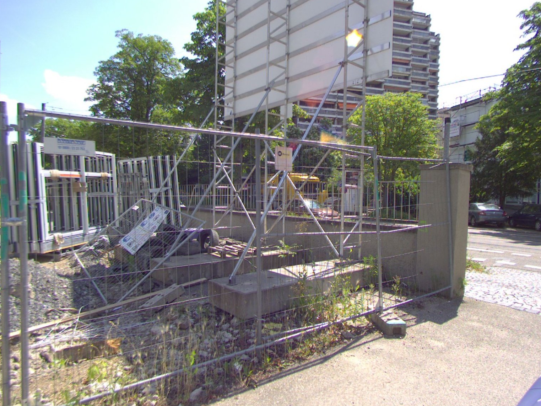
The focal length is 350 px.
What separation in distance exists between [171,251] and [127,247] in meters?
0.89

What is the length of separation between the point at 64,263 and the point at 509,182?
27882 mm

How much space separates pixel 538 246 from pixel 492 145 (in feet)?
53.6

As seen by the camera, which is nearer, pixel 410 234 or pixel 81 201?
pixel 410 234

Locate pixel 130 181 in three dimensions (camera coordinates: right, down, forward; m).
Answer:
(-4.27, -0.62, 10.71)

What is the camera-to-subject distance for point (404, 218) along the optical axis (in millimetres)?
6059

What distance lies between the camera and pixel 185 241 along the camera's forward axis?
21.5 ft

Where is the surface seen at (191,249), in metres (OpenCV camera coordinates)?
(-1.46, 0.82, 6.56)

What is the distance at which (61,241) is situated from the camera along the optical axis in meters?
7.94

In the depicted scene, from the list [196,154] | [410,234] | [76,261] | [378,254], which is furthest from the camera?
[196,154]

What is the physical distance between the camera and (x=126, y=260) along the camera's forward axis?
707cm

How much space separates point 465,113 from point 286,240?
38.2 metres

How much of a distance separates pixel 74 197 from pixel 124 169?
10.4 feet

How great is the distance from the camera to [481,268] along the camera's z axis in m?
8.32

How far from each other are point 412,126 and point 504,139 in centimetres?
678

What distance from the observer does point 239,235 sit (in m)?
9.50

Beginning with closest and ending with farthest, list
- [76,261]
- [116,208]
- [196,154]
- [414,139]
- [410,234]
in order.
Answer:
[410,234], [76,261], [116,208], [414,139], [196,154]

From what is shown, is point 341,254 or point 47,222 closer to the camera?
point 341,254

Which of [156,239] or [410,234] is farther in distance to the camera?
[156,239]

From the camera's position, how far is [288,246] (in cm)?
748

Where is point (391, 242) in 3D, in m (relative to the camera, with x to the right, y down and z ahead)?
(2.07, 0.66, 6.05)

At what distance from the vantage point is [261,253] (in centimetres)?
672

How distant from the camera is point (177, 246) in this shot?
5.48m
